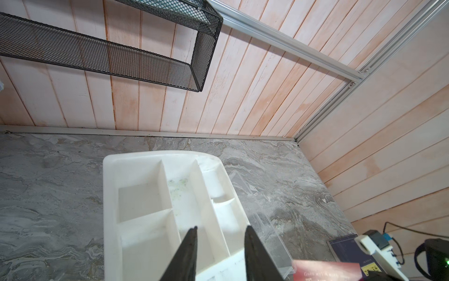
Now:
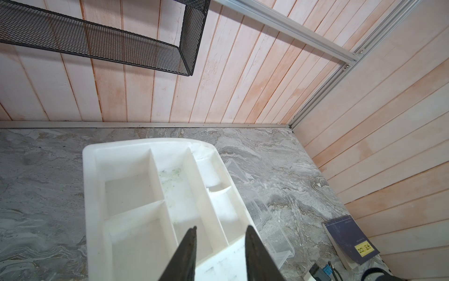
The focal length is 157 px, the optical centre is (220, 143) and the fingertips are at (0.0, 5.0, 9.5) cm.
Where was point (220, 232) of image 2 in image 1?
[222, 242]
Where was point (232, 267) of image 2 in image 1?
[232, 278]
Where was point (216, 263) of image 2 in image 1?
[217, 272]
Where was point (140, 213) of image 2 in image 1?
[149, 220]
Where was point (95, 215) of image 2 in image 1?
[111, 219]
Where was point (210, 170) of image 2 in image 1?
[215, 181]
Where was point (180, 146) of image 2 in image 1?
[188, 158]
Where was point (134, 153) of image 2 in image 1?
[147, 163]
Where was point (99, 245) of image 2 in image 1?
[114, 247]
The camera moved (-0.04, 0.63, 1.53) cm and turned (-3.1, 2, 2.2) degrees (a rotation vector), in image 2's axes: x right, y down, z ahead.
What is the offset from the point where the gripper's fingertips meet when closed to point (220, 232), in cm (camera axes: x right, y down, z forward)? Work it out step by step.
Same point in image 1: (222, 242)
Lens distortion: small
Without the rotation = (222, 242) rotated by (3.1, -2, -2.2) degrees = (220, 230)
Disparity in y = 230 - 232 = -2 px, too small to triangulate
Depth by eye ≈ 18.2 cm
Right of the camera ≈ 0.0 cm
Down from the camera ≈ 9.6 cm
Offset = (right, down, depth) - fingertips = (0.0, 9.6, 18.2) - (0.0, 5.0, 9.5) = (0.0, 4.6, 8.7) cm
Would the fingertips close on that exact spot? no
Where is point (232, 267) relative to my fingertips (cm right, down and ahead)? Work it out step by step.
Same point in image 1: (232, 278)
Lens distortion: small
Without the rotation = (232, 278) rotated by (3.1, -2, -2.2) degrees = (231, 263)
Disparity in y = 263 - 267 = -4 px, too small to triangulate
Depth by eye ≈ 19.5 cm
Right of the camera ≈ 1.5 cm
Down from the camera ≈ 14.4 cm
Offset = (right, down, depth) - fingertips = (1.5, 14.4, 19.5) - (0.0, 5.0, 9.5) = (1.5, 9.4, 10.0) cm
Would the fingertips close on that exact spot? no
